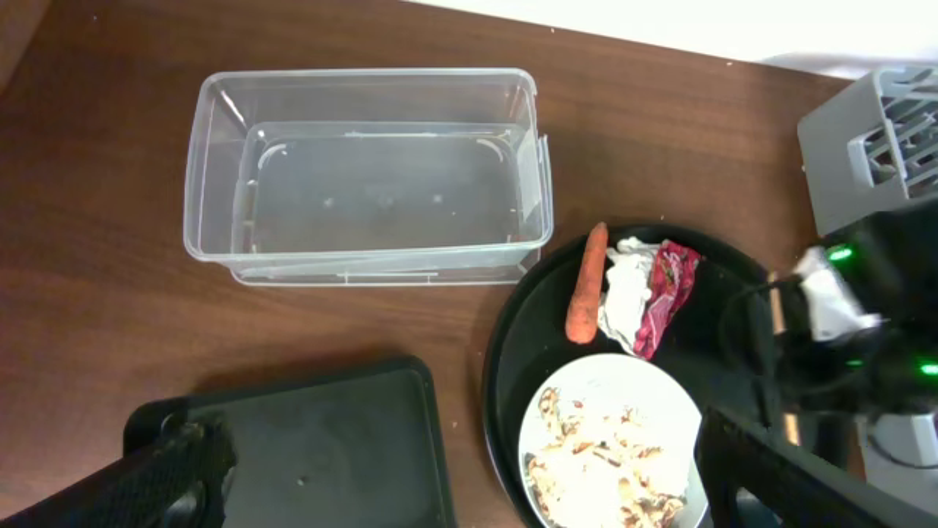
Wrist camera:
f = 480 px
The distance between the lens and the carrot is 48.5 cm.
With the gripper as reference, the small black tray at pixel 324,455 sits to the left.
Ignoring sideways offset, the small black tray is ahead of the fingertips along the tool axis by 25.2 cm.
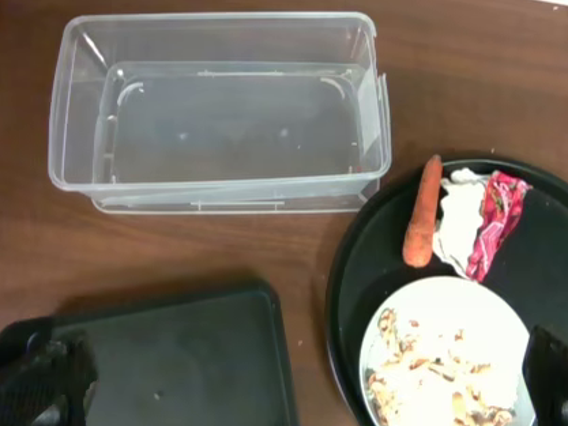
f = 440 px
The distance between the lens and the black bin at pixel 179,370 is 44.9 cm.
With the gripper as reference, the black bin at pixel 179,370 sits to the left.
